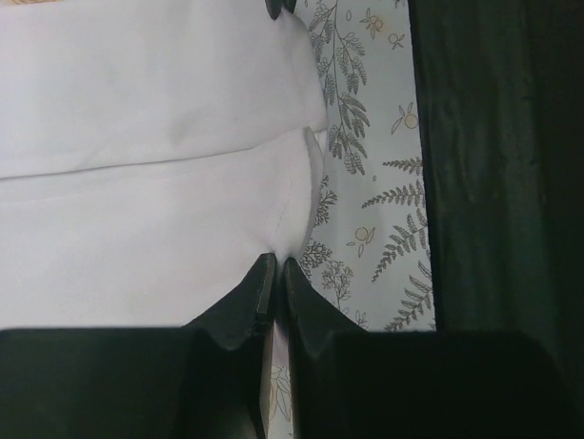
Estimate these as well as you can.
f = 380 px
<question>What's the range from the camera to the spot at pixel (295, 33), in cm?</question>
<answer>about 21.3 centimeters</answer>
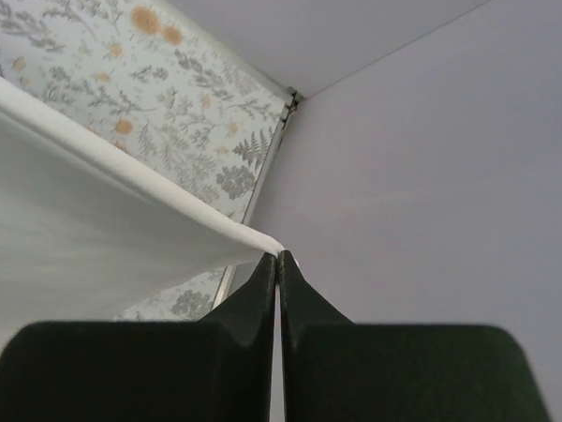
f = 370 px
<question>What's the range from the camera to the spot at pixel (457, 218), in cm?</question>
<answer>about 33.4 centimeters</answer>
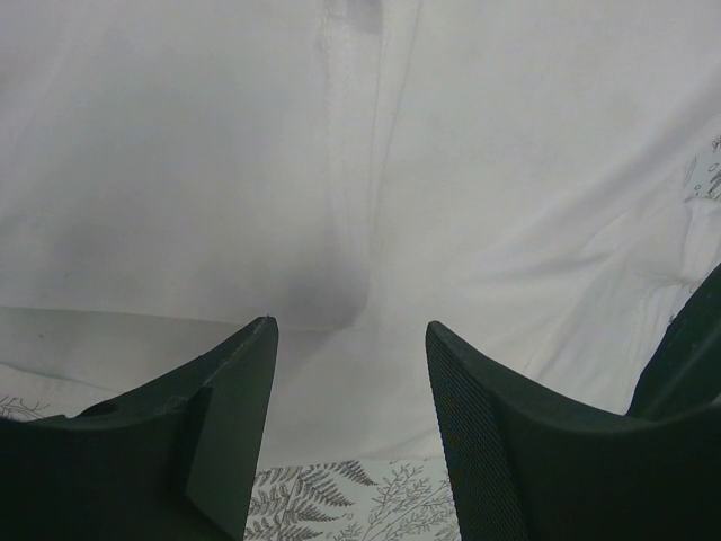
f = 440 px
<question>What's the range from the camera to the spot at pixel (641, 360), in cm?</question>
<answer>about 29.8 centimeters</answer>
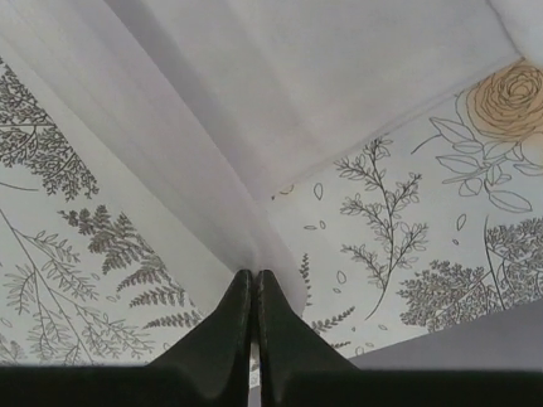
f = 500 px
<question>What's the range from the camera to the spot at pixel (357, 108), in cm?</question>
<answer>about 18.0 centimeters</answer>
